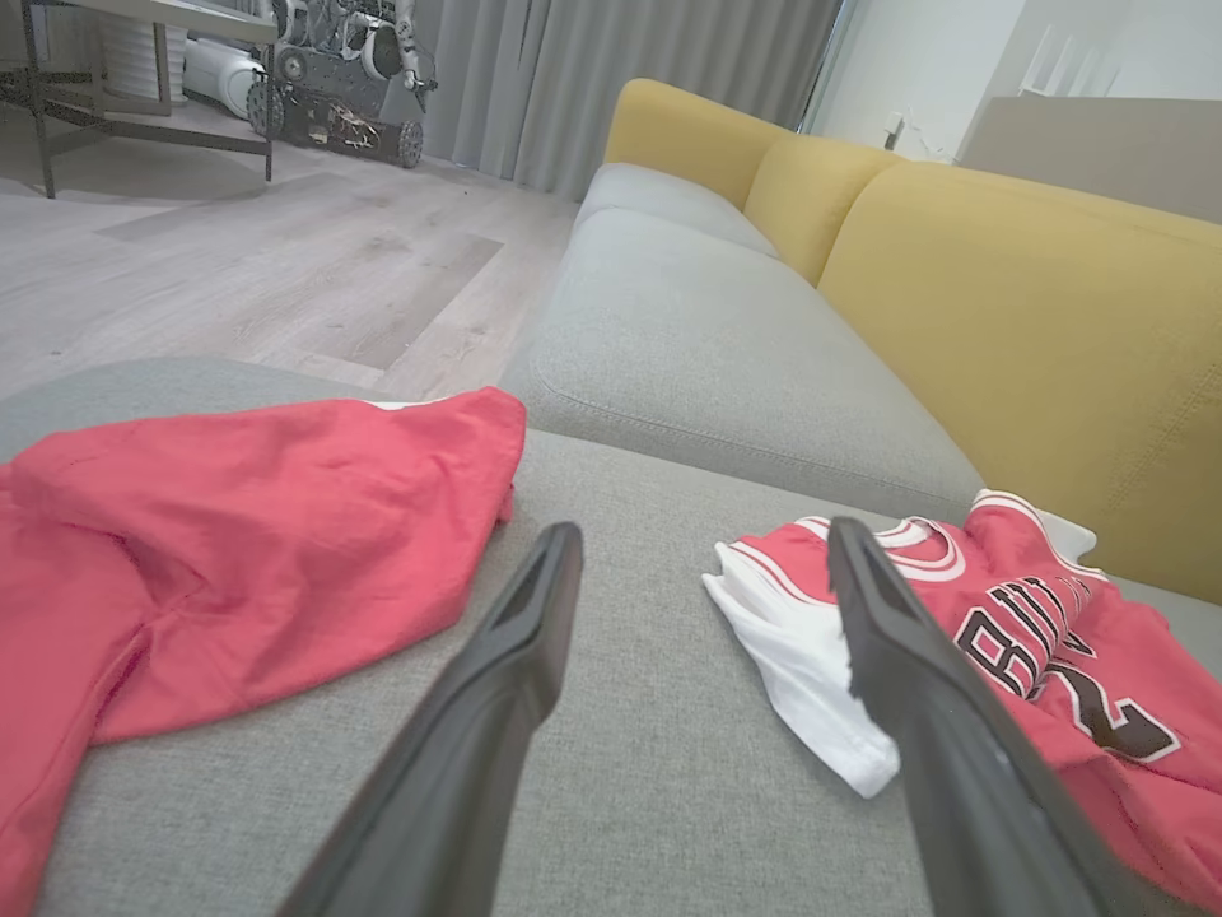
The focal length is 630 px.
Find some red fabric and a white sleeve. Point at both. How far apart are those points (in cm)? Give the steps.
Red fabric: at (148, 577), depth ~ 20.2 cm
White sleeve: at (787, 628), depth ~ 26.9 cm
Gap in the image plane ~ 22.4 cm
Depth gap = 26.9 - 20.2 = 6.7 cm
Straight-line distance = sqrt(gap in the image plane**2 + depth gap**2) = sqrt(22.4**2 + 6.7**2) = 23.4 cm
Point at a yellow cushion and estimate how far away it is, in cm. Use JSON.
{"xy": [1166, 373], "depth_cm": 59.3}
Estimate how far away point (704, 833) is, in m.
0.209
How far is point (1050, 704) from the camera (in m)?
0.292
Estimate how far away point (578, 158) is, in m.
3.289
